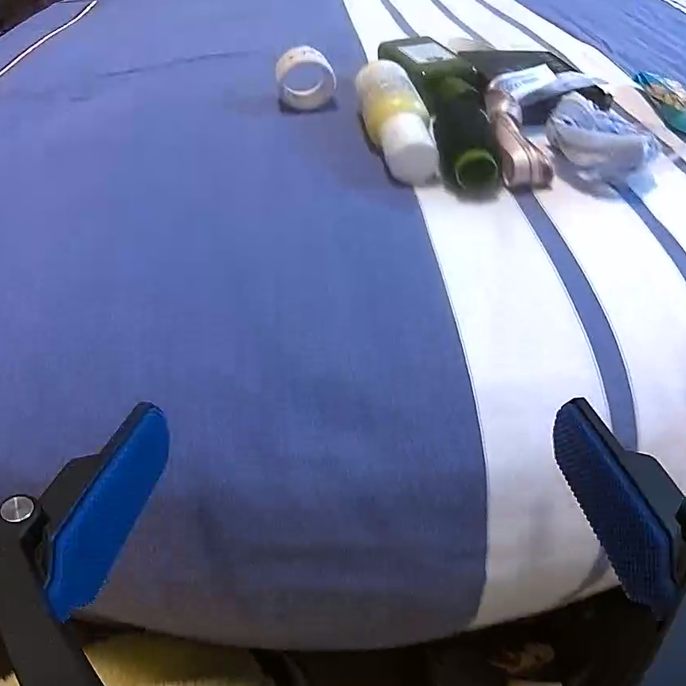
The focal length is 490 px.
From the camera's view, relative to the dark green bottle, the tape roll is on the left.
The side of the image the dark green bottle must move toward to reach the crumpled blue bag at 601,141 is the right.
